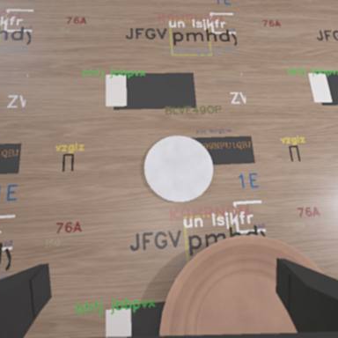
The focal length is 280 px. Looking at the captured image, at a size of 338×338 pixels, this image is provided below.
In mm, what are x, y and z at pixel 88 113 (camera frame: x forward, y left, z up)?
(395, 110, 76)

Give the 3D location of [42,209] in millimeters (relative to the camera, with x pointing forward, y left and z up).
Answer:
(356, 155, -49)

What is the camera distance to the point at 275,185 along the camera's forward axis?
0.38 metres

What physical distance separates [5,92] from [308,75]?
1.458ft

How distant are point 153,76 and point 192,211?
20.5 cm

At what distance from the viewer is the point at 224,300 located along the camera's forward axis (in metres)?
0.33

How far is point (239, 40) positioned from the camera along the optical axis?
444 mm

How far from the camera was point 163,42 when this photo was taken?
1.427 ft

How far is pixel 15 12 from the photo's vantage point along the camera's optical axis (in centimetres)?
43.7

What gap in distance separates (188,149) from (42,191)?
19.5 centimetres

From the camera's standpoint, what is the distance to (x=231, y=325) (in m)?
0.32

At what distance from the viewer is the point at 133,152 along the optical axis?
0.38 m

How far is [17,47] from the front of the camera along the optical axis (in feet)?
1.38

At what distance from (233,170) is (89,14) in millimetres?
325

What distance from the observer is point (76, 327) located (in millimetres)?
321

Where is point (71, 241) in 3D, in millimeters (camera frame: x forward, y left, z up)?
(347, 117, -87)

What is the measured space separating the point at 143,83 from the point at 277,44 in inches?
8.85

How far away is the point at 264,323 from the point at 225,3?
1.563ft
